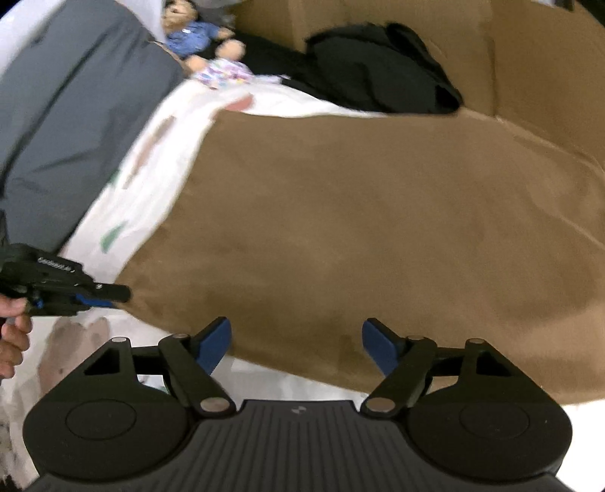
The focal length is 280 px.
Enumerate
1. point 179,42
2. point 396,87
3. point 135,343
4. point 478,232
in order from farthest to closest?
point 179,42 → point 396,87 → point 135,343 → point 478,232

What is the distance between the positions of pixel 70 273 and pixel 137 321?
0.333 ft

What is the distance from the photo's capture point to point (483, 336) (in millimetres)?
166

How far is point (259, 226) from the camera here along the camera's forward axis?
28.6 cm

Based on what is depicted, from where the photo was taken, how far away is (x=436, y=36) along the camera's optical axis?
1.039 ft

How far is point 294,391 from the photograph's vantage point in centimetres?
19.5

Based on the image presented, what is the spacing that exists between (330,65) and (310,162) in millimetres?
208

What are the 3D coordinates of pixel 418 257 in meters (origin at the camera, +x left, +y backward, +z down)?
(-0.096, -0.219, 0.001)

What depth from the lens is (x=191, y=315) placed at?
0.825ft

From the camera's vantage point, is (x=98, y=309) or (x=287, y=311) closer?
(x=287, y=311)

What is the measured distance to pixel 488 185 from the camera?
0.769ft

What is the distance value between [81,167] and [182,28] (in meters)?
0.42

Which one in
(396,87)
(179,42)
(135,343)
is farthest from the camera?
(179,42)

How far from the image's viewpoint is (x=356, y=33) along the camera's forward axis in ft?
1.16

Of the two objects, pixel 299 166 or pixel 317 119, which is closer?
pixel 299 166

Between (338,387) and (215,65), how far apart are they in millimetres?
685

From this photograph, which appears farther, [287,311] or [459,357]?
[287,311]

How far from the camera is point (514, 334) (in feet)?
0.51

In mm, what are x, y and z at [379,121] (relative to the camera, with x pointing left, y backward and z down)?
(-103, -335, -180)

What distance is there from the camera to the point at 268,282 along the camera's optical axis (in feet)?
0.81

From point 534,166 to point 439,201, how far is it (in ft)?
0.47

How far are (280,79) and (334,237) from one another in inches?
15.65

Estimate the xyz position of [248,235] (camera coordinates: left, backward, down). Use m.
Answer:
(0.054, -0.284, -0.022)
